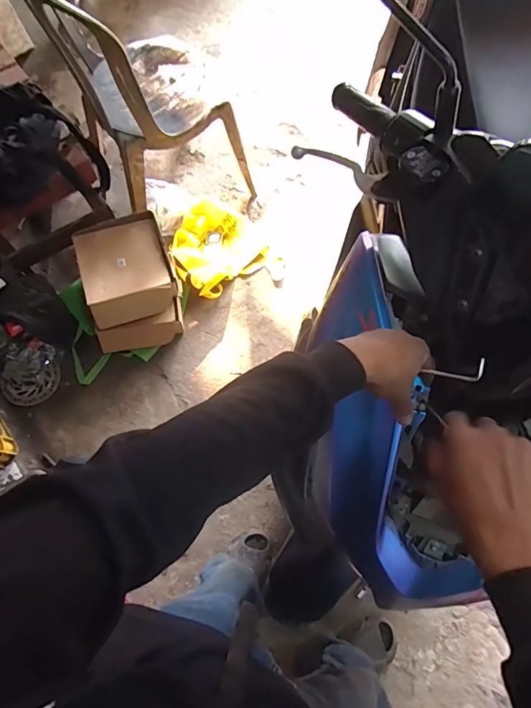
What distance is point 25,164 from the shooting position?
1.065 metres

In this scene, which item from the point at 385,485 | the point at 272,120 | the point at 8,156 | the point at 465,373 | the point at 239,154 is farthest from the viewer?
the point at 272,120

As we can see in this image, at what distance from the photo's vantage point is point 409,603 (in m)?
0.594

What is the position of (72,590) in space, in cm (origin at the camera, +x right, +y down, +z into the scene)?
(-10.4, 12.7, 22.7)

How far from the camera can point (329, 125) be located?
182.2 centimetres

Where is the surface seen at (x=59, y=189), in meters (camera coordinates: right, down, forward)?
(-0.590, -0.471, 1.211)

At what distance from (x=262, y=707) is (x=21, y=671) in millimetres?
265

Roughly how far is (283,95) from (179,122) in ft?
2.743

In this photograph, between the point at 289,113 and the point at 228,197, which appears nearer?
the point at 228,197

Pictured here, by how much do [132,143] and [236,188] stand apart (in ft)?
1.614

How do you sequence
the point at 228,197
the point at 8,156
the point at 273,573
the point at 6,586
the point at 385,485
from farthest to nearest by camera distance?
the point at 228,197
the point at 8,156
the point at 273,573
the point at 385,485
the point at 6,586

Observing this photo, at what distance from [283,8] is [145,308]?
6.015 ft

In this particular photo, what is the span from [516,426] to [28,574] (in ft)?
1.898

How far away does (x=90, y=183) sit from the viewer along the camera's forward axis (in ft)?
4.187

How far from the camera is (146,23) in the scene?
2064 millimetres

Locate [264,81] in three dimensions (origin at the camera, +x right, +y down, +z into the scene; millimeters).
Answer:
(-5, -1218, 1892)

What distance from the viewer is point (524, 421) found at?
1.888ft

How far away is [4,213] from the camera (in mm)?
1204

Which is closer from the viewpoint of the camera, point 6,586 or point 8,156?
point 6,586

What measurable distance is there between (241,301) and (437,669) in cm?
125.8

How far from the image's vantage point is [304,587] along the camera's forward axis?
0.795m

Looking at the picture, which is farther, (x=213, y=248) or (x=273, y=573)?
(x=213, y=248)

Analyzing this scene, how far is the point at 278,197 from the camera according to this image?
1.660 metres
